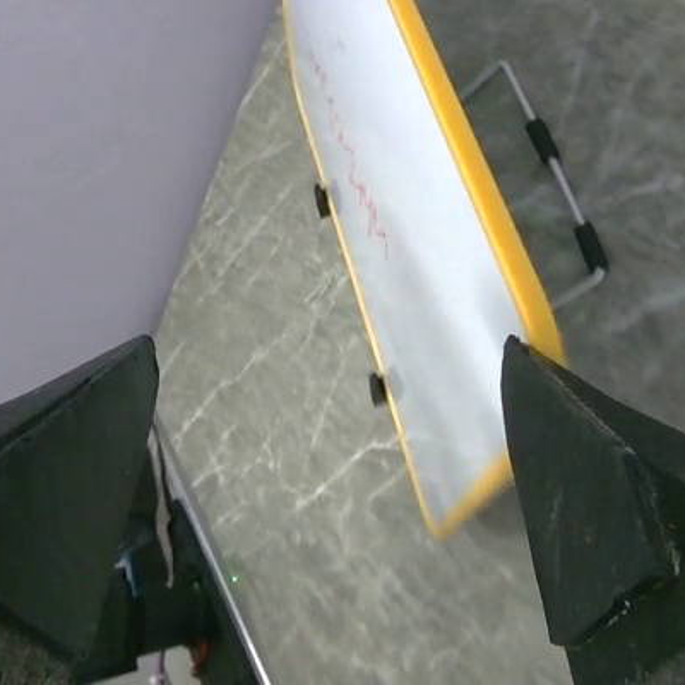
How far forward, along the gripper's axis, is the whiteboard at pixel (446, 281) from the tips of the jaws? Measure in cm.
Answer: Looking down the gripper's axis, the fingertips are behind the whiteboard at pixel (446, 281) by 4.7 cm.
need to line the fingers up with the whiteboard at pixel (446, 281), which way, left or right?
Answer: Relative to the gripper, the whiteboard at pixel (446, 281) is on the right.
